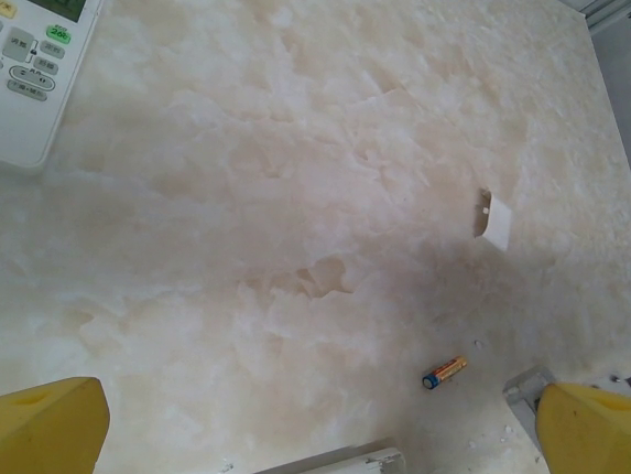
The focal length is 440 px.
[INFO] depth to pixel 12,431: 2.7 inches
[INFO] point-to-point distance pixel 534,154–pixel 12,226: 19.8 inches
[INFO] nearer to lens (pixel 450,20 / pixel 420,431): pixel 420,431
